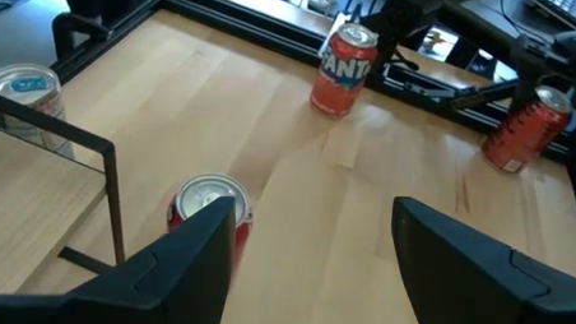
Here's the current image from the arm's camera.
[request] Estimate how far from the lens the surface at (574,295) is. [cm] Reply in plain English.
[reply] In camera coordinates, the surface at (574,295) has a depth of 6.0 cm.
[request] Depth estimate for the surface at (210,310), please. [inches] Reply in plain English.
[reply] The surface at (210,310) lies at roughly 3.2 in from the camera.
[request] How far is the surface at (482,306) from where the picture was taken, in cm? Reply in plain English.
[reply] The camera is separated from the surface at (482,306) by 6.9 cm.
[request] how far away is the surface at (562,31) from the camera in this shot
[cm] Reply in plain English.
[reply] The surface at (562,31) appears at a camera distance of 85.8 cm.
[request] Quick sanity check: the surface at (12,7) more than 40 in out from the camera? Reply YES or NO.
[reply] YES
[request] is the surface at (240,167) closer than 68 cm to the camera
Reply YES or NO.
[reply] YES
